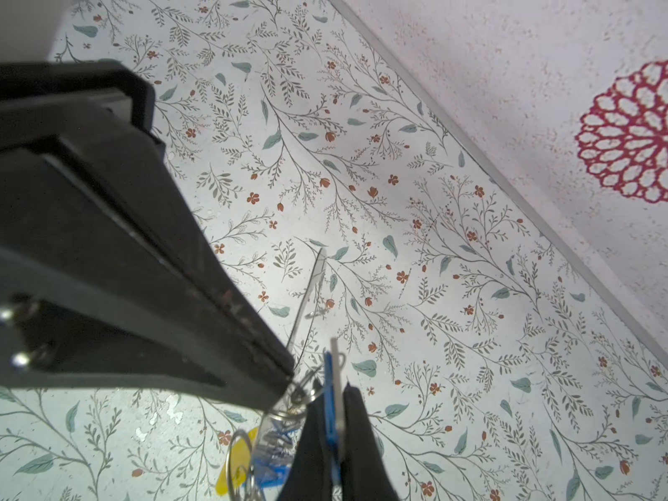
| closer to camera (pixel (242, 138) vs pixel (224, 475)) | pixel (224, 475) |
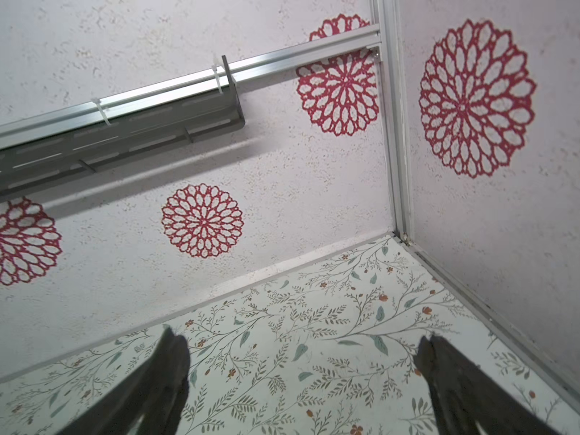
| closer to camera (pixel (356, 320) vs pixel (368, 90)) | pixel (356, 320) |
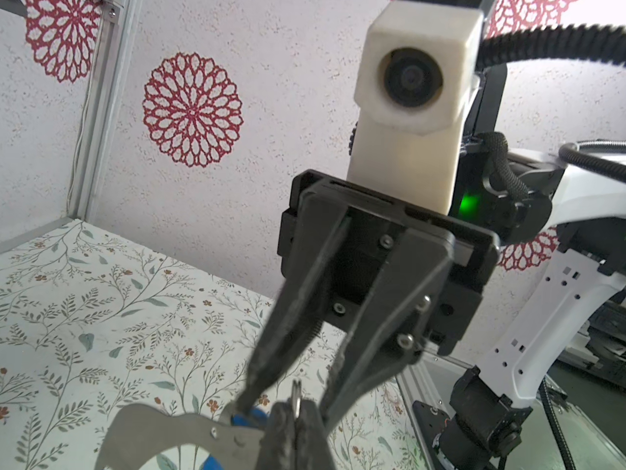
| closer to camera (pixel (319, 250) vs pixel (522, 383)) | pixel (319, 250) |
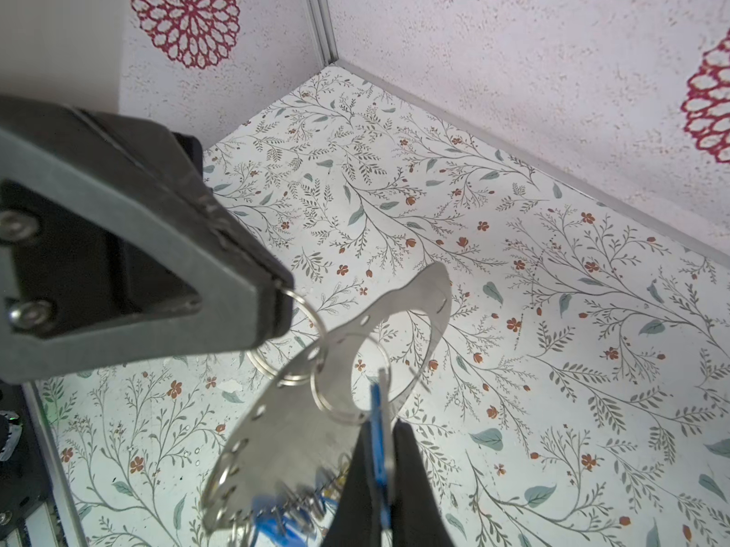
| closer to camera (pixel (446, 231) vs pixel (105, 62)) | pixel (105, 62) |
